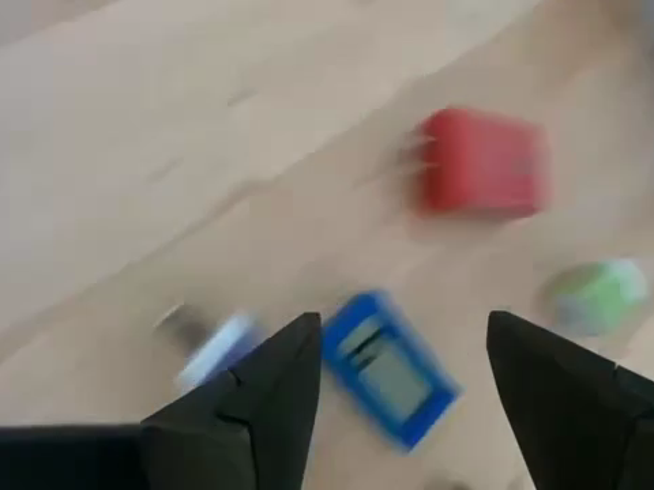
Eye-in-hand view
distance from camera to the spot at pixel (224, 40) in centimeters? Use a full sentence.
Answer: The camera is separated from the spot at pixel (224, 40) by 20.2 centimetres.
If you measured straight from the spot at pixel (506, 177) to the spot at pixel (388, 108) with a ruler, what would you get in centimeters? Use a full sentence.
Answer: The real-world distance between the spot at pixel (506, 177) and the spot at pixel (388, 108) is approximately 6.9 centimetres.
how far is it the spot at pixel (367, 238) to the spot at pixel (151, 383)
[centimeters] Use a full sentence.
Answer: A straight line from the spot at pixel (367, 238) to the spot at pixel (151, 383) would be 11.0 centimetres long.
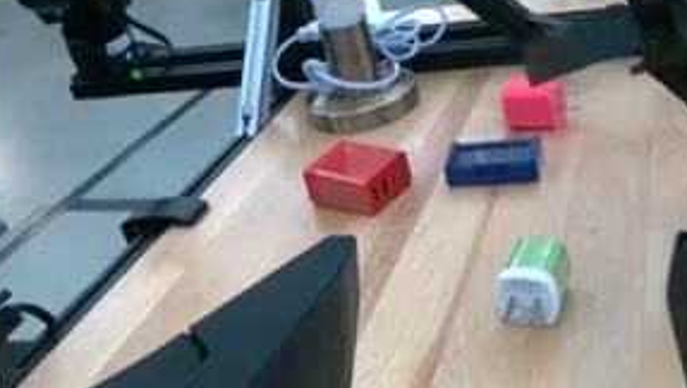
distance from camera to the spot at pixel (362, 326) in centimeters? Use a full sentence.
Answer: The camera is separated from the spot at pixel (362, 326) by 41.2 centimetres.
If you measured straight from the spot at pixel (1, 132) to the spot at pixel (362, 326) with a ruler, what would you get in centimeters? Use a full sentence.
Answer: The real-world distance between the spot at pixel (1, 132) and the spot at pixel (362, 326) is approximately 335.4 centimetres.
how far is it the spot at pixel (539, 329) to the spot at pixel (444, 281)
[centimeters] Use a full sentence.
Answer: A straight line from the spot at pixel (539, 329) to the spot at pixel (444, 281) would be 6.9 centimetres long.
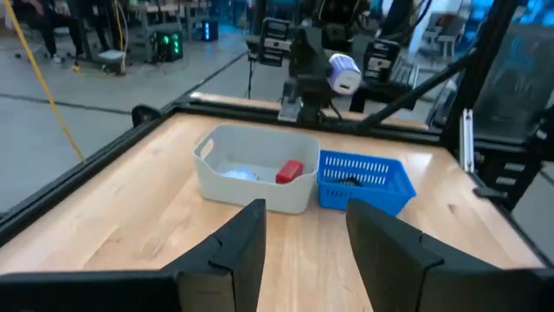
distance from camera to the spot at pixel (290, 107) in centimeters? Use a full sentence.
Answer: The camera is separated from the spot at pixel (290, 107) by 80.6 centimetres.
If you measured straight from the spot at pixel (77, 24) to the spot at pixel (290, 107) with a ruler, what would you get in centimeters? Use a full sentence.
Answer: The real-world distance between the spot at pixel (77, 24) and the spot at pixel (290, 107) is approximately 401.8 centimetres.
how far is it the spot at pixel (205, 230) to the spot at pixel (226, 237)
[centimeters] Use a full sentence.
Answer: A straight line from the spot at pixel (205, 230) to the spot at pixel (226, 237) would be 35.1 centimetres long.
